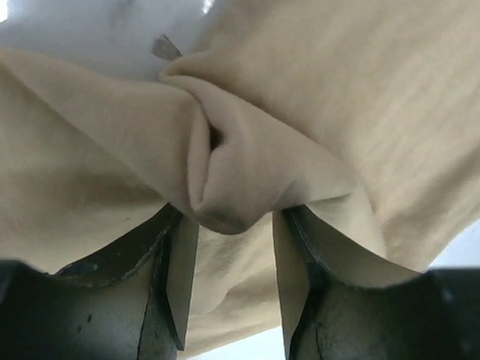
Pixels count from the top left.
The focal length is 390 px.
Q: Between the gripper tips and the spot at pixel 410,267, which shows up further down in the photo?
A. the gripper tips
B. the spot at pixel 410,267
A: B.
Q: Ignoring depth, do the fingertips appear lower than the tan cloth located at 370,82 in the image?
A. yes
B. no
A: A.
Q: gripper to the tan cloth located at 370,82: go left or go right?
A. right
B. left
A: A.
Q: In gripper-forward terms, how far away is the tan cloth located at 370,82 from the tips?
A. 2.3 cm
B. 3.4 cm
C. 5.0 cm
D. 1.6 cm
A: B.
